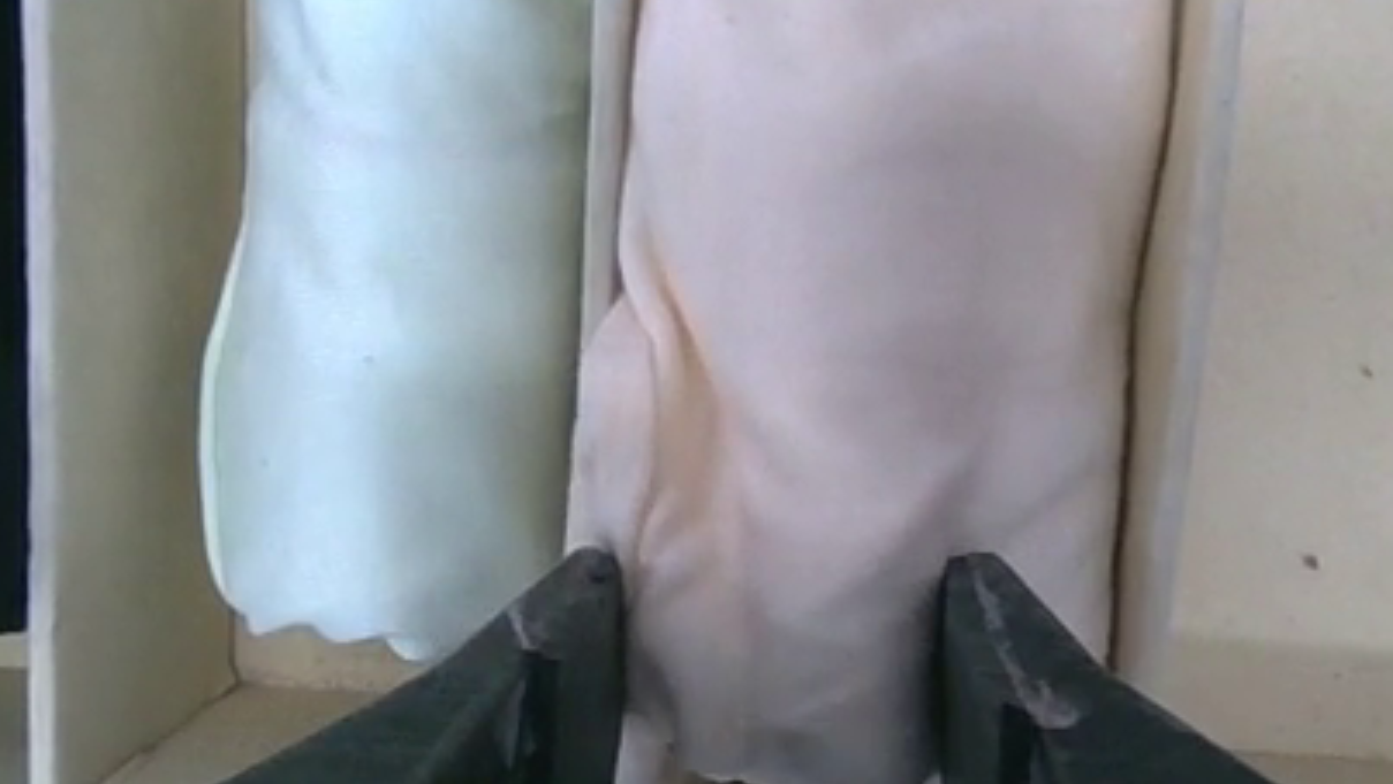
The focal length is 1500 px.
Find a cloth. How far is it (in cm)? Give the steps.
Position in the image: (855, 357)
Edges: (619, 233), (1131, 289)
Size in the image = sqrt((1131 - 619)**2 + (289 - 233)**2) = 515 px
Real size ~ 5.1 cm
Distance from the camera = focal length * real size / size in the image = 1500 * 5.1 / 515 = 14.9 cm
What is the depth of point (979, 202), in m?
0.143
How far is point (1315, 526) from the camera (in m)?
0.200
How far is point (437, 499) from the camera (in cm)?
14.9
